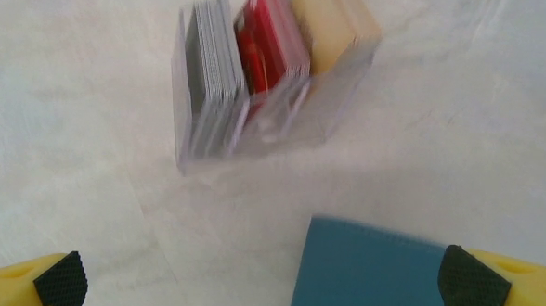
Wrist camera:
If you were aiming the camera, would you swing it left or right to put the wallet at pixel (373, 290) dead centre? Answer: Right
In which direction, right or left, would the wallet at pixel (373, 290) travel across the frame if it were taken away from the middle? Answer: Right
